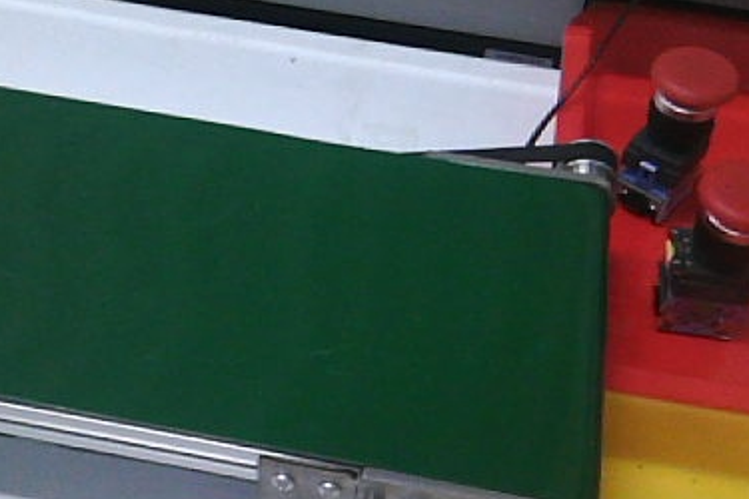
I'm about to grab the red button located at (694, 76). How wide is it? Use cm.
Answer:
Roughly 3.6 centimeters
